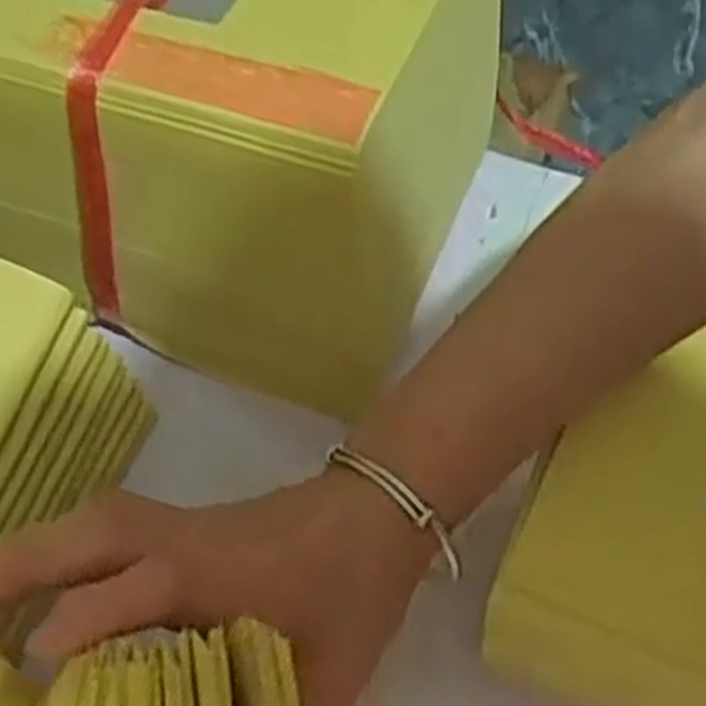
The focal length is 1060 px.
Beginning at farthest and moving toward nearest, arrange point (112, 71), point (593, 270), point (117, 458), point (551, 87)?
point (551, 87) → point (117, 458) → point (112, 71) → point (593, 270)

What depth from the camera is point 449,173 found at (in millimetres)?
597

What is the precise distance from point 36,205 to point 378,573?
215mm

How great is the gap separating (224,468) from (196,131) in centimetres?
18.8

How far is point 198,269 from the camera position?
0.423m

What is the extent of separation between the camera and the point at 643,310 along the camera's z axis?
34.0 cm

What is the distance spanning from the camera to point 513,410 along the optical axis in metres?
0.364

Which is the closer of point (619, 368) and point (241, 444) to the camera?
point (619, 368)

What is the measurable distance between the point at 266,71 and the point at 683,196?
0.468ft

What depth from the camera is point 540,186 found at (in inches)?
21.90

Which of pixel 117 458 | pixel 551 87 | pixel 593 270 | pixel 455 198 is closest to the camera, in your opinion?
pixel 593 270

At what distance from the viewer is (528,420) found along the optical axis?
365 millimetres

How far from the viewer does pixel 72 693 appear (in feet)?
0.878

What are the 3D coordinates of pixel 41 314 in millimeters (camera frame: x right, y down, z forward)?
(-118, -15, 398)

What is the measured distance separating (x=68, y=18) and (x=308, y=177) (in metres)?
0.113

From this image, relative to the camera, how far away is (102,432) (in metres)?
0.446

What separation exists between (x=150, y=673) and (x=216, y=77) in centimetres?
19.7

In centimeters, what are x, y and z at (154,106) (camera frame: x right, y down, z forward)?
(-6.8, -8.4, 35.7)

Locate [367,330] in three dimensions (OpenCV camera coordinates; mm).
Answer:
(6, -9, 421)

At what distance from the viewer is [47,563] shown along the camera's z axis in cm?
30.4

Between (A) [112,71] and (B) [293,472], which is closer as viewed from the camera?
(A) [112,71]

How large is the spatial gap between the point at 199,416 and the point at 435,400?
6.30 inches
